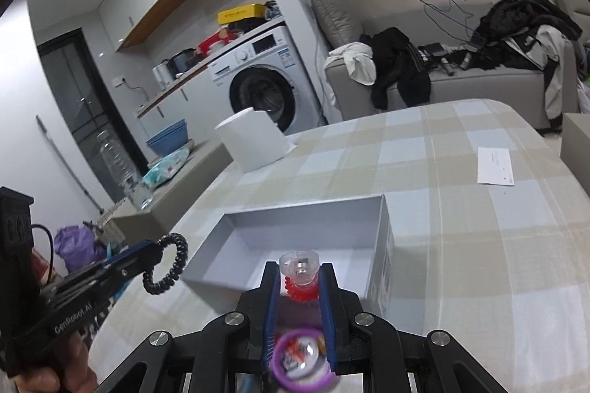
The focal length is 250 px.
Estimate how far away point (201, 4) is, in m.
1.57
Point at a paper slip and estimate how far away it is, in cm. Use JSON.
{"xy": [495, 166], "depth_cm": 24.7}
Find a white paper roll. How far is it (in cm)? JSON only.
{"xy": [255, 142], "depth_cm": 51.0}
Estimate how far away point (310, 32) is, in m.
1.13
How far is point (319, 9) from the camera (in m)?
1.08
